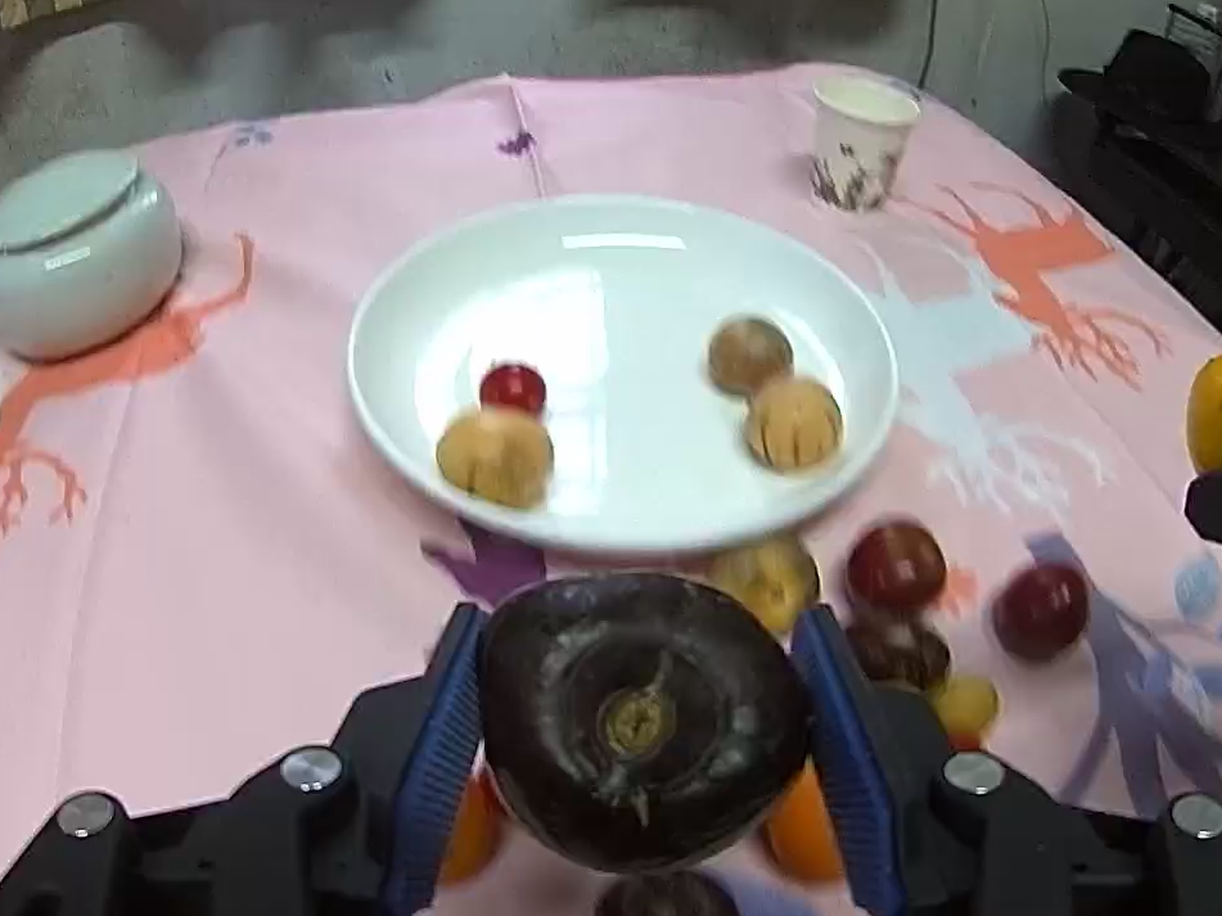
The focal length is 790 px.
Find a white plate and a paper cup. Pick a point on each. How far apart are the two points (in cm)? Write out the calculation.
White plate: pixel (600, 289), depth ≈ 42.8 cm
Paper cup: pixel (865, 116), depth ≈ 45.7 cm
Offset in the image plane ≈ 20.2 cm
Depth offset = 45.7 - 42.8 = 2.9 cm
Straight-line distance = √(offset in the image plane² + depth offset²) = √(20.2² + 2.9²) = 20.4 cm
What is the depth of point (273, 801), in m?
0.070
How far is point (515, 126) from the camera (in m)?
0.569
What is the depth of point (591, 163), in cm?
53.3
